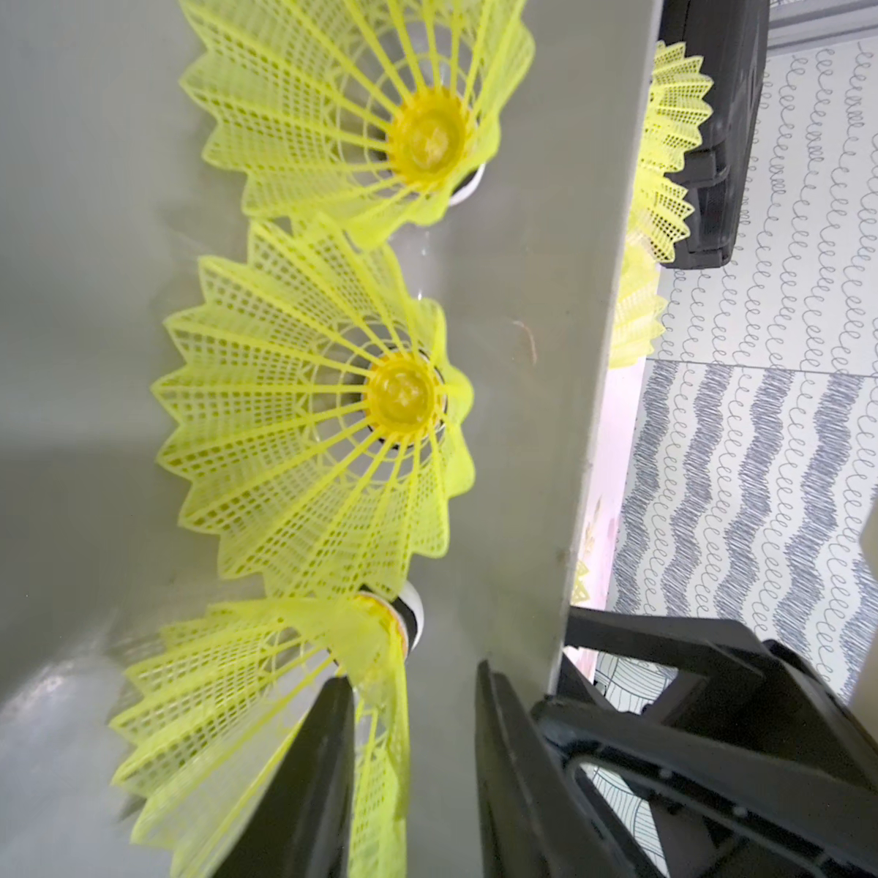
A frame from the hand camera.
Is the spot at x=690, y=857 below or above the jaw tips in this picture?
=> below
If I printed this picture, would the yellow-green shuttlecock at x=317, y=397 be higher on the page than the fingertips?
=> yes
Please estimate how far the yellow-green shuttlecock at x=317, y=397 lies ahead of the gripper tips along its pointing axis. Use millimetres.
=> 51
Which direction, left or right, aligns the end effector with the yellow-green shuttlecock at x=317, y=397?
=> left
